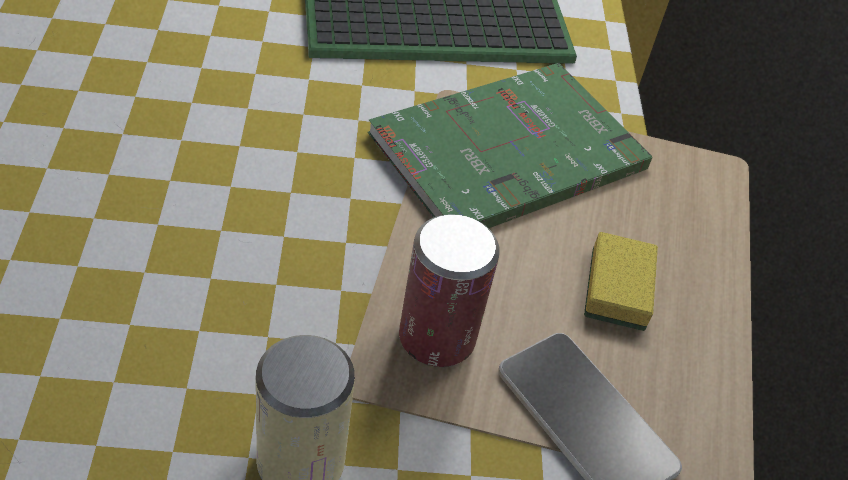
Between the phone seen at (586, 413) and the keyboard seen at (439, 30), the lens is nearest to the phone.
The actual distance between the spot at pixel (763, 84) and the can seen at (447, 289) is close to 1046 millimeters.
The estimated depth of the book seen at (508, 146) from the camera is 987 millimeters.
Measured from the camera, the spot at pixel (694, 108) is 1916 millimeters away.
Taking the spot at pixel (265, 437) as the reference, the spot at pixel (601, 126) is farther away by 346 millimeters.
